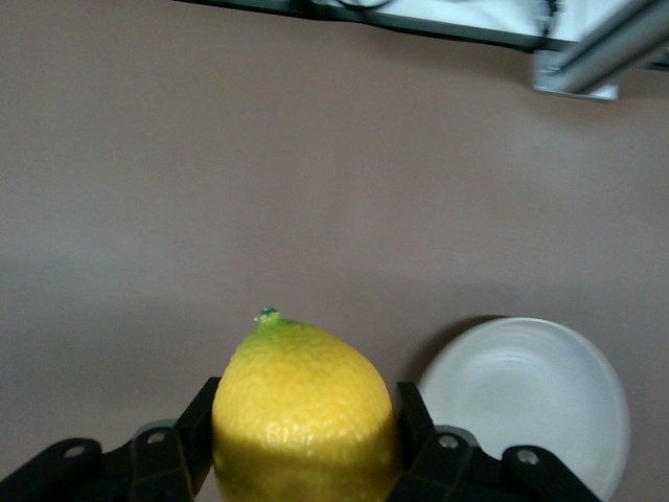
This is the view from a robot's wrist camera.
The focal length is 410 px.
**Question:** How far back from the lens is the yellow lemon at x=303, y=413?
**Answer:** 4.6 in

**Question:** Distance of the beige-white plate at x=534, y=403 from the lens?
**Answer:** 14.6 in

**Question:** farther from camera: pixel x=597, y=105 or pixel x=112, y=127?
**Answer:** pixel x=597, y=105

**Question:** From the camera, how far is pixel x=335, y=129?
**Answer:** 14.5 in

